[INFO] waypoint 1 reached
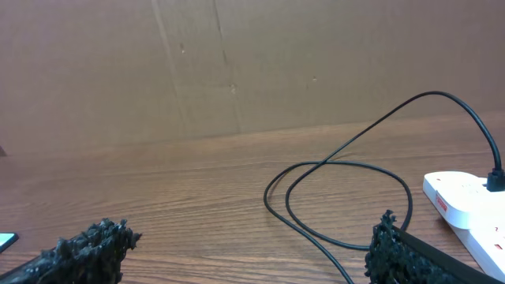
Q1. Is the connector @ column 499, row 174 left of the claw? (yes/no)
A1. no

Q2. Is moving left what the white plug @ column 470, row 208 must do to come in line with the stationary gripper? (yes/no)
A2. yes

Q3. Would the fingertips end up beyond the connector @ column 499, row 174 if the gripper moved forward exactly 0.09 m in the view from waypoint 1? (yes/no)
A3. no

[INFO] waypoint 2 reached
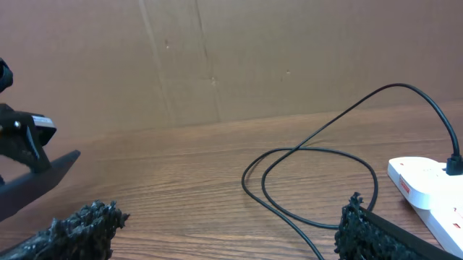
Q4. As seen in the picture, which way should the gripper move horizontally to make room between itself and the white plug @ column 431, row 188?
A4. left

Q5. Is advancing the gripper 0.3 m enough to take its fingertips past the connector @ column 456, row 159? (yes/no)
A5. yes

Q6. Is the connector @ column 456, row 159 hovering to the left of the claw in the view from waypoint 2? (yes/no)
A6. no

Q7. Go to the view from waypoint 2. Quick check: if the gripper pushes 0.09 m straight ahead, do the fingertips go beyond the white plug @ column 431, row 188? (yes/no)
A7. no

